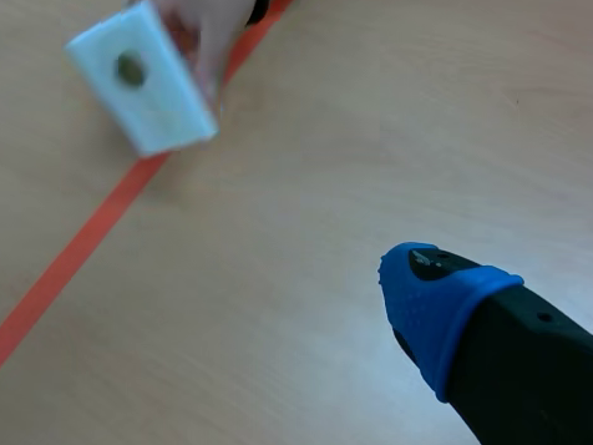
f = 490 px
depth at the block at 127,57 ... 11.2 inches
the block at 127,57 length ... 3.4 inches
